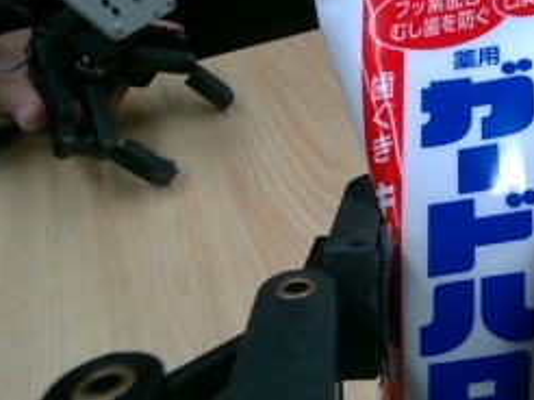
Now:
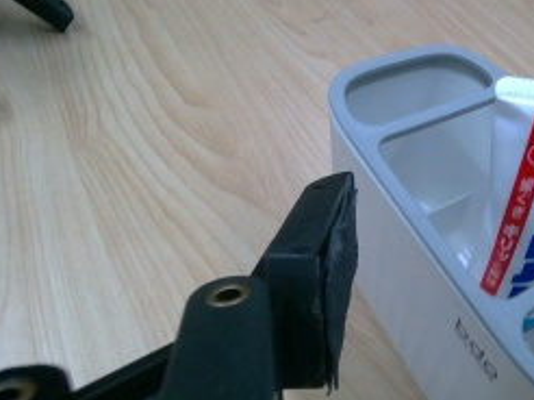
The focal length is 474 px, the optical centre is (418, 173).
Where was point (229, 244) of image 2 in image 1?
hidden
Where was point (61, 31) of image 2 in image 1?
[223, 111]
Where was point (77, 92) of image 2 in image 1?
[238, 161]
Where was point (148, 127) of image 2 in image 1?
[298, 189]
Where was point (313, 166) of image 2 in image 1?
hidden
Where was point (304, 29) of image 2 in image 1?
hidden
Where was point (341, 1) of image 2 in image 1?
hidden
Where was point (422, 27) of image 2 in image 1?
hidden
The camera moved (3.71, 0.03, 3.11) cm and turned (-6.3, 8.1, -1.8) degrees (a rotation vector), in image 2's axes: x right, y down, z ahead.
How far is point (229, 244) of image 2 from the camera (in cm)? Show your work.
In image 1: hidden, so can't triangulate
Depth: about 25.9 cm
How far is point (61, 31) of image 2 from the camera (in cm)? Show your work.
In image 1: (223, 111)
Lens distortion: small
Without the rotation = (223, 111) rotated by (6.3, -8.1, 1.8) degrees = (137, 42)
Shift in x = 137 - 61 = 76 px
Pixels from centre = 137 - 418 = -281 px
Depth = (focal length * move right - pixels from centre * move ahead) / shift = (474 * 3.71 - (-281) * 3.11) / 76 = (1758.54 - (-873.91)) / 76 = 2632.45 / 76 = 34.6 cm
